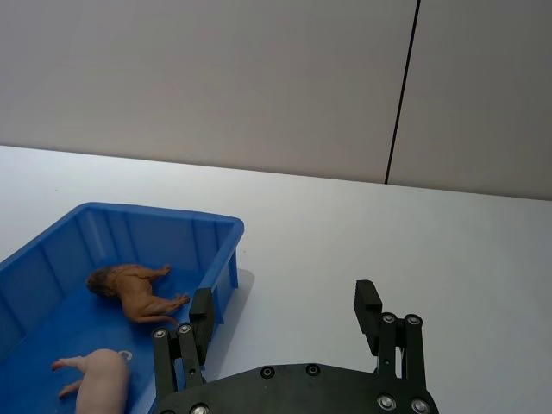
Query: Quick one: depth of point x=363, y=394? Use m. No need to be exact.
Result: The camera is 0.10 m from point x=363, y=394.
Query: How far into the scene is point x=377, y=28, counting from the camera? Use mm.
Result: Roughly 440 mm.
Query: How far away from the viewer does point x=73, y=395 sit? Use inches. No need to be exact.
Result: 10 in from the camera.
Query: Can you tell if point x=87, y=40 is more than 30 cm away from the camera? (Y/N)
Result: Y
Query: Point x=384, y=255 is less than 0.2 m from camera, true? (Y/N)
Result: N
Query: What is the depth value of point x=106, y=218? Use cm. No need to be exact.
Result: Close to 35 cm.
